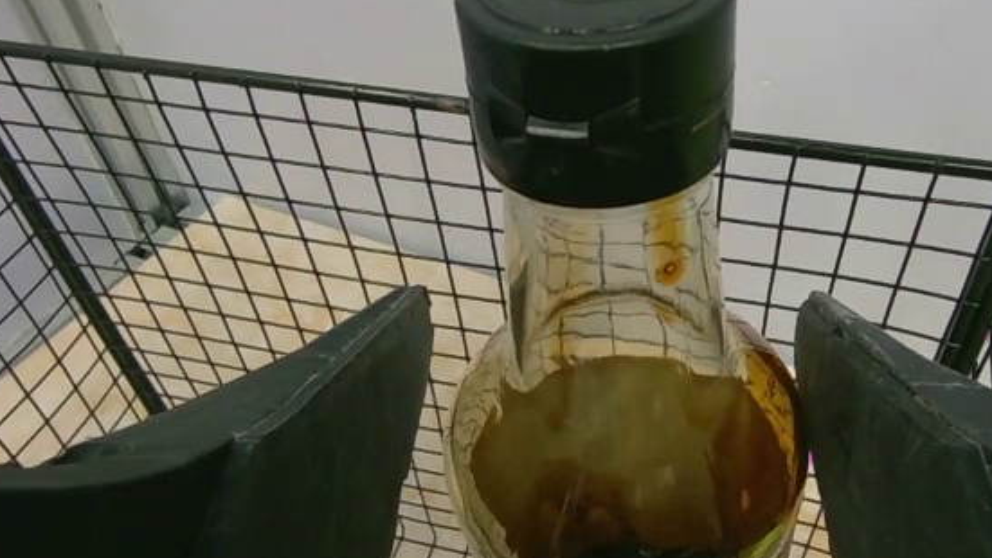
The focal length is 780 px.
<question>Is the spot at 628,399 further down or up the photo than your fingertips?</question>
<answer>down</answer>
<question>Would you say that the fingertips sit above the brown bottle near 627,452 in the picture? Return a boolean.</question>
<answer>true</answer>
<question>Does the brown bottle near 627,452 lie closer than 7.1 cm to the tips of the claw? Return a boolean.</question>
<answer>true</answer>
